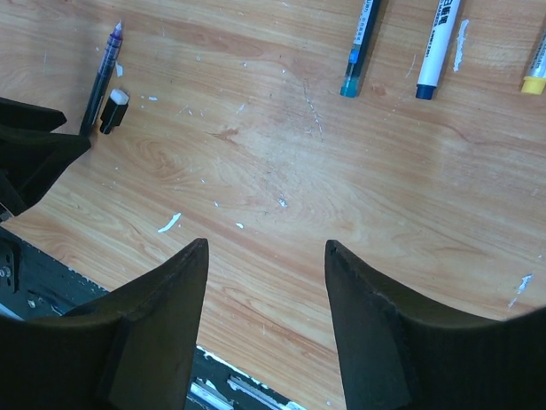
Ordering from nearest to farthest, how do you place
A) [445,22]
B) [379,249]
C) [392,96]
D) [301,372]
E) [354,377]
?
[354,377] < [445,22] < [392,96] < [379,249] < [301,372]

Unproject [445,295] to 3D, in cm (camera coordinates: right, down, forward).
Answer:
(11.2, 5.9, 22.5)

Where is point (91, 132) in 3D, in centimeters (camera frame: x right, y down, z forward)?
(-16.9, -6.7, 31.6)

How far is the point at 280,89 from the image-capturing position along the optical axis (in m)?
0.23

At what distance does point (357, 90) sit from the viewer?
0.703 feet

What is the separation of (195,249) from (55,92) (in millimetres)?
292

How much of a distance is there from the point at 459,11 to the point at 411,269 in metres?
0.15

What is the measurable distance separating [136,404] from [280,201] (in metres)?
0.19

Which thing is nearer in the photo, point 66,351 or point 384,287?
point 66,351

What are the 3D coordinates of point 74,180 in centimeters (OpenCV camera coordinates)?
(-20.0, -2.5, 34.2)

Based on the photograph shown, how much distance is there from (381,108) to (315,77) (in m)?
0.05

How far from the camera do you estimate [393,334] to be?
70 mm

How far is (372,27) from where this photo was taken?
19.7 cm

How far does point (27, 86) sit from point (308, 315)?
0.35 metres

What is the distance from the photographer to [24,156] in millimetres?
252

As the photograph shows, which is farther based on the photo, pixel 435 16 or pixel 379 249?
pixel 379 249

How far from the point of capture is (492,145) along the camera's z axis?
0.19m

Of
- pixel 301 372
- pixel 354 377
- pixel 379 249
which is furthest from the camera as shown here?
pixel 301 372

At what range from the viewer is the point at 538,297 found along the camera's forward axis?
0.20 meters

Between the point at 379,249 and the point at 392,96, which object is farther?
the point at 379,249

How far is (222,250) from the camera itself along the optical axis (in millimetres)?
289

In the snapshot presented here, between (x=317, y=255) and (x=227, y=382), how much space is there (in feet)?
0.55

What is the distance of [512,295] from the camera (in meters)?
0.21
